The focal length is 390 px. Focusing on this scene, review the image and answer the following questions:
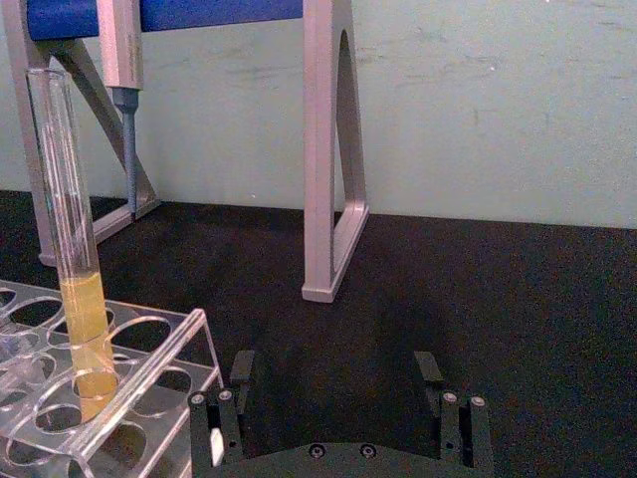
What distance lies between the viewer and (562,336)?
0.261 metres

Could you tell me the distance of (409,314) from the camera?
0.960ft

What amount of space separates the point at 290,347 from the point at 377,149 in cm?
24.3

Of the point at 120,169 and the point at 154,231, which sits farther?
the point at 120,169

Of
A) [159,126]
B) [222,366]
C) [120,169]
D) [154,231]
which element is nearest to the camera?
[222,366]

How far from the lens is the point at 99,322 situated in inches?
7.46

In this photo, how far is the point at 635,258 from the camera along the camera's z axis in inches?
13.26

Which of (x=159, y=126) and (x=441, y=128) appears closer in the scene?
(x=441, y=128)

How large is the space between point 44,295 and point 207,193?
0.307m

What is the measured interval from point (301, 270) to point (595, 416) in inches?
9.07

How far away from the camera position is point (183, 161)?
500mm

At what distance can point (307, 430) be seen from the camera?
214mm

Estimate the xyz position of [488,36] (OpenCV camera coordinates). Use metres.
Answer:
(0.154, -0.182, 0.349)

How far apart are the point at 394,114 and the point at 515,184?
0.143m

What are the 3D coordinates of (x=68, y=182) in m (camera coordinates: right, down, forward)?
(-0.114, -0.026, 0.179)

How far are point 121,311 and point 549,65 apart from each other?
1.285 ft

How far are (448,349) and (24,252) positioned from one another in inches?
17.29

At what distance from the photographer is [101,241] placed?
43.2 cm

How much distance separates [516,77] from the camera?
357 mm

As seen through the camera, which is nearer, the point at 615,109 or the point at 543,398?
the point at 543,398

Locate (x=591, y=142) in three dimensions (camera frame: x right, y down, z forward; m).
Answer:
(0.258, -0.091, 0.364)

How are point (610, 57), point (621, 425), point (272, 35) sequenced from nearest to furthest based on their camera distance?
point (621, 425), point (610, 57), point (272, 35)

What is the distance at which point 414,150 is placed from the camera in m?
0.412
